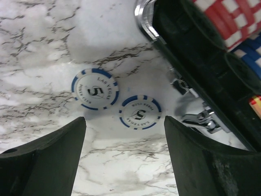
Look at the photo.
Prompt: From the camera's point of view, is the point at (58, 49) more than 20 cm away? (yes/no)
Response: no

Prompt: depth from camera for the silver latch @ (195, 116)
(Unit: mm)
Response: 131 mm

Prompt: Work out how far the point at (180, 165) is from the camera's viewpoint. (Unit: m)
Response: 0.103 m

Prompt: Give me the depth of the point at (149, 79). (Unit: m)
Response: 0.134 m

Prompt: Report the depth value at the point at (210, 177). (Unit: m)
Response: 0.064 m

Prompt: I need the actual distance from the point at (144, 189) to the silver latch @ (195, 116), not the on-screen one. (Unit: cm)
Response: 16.1 cm

